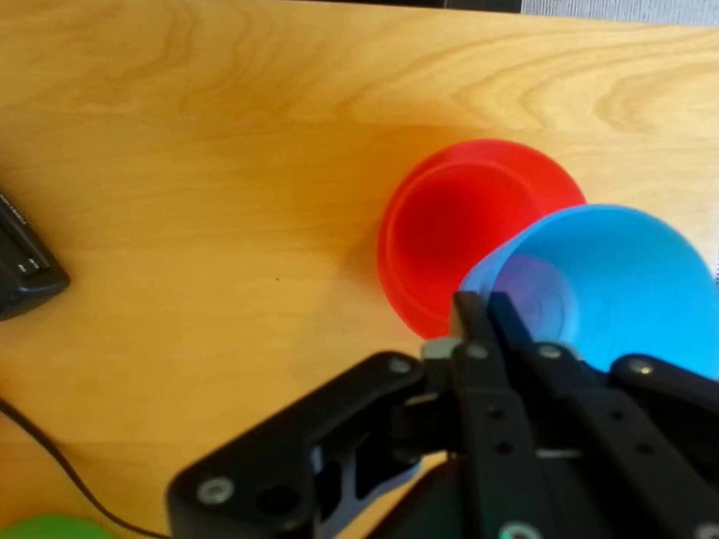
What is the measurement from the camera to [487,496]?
74mm

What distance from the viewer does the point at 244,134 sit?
32.3 cm

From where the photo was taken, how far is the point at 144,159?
1.057 ft

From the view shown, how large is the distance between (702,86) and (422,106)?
0.174 m

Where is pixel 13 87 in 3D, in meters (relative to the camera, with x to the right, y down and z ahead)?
(-0.191, -0.101, 0.311)

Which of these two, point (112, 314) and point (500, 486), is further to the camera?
point (112, 314)

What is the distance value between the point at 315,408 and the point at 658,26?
336 millimetres

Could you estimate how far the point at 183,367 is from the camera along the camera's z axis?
346mm

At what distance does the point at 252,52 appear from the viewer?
1.034 ft

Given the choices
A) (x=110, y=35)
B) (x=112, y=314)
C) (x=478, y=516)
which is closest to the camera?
(x=478, y=516)

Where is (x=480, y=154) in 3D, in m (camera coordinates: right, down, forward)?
(0.066, -0.063, 0.297)

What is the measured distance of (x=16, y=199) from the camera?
322 millimetres

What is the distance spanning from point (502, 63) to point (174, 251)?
0.739 feet

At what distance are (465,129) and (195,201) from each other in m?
0.166

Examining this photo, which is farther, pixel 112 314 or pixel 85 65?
pixel 112 314

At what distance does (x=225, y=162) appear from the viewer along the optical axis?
1.066 ft

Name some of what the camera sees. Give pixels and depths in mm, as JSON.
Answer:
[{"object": "blue cup", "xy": [652, 284], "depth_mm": 189}]

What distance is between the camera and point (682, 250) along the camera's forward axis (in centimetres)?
17.5
